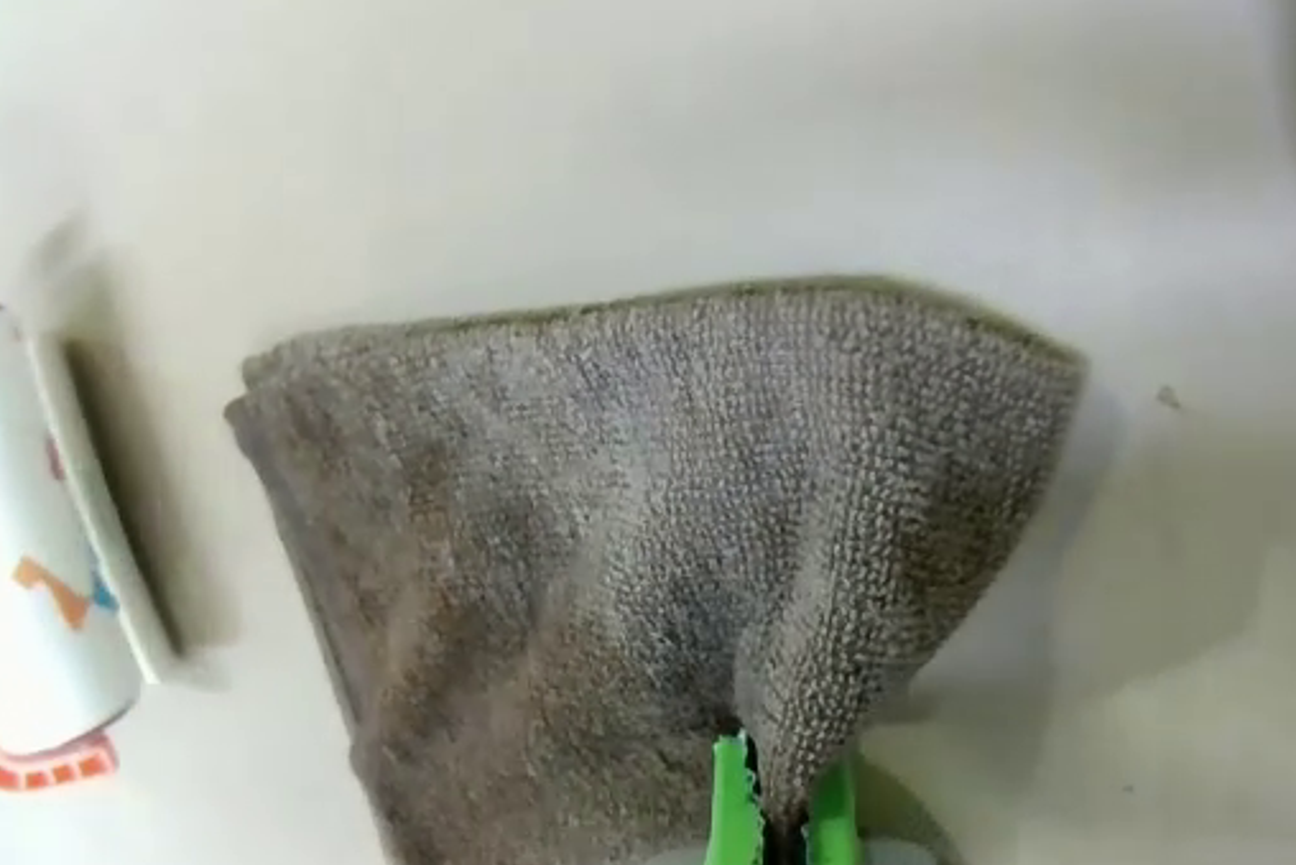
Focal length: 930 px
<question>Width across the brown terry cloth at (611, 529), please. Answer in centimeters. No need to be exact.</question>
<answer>About 8 centimeters across.</answer>
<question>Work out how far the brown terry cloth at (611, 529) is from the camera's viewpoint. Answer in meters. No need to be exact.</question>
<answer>I'd estimate 0.15 meters.</answer>
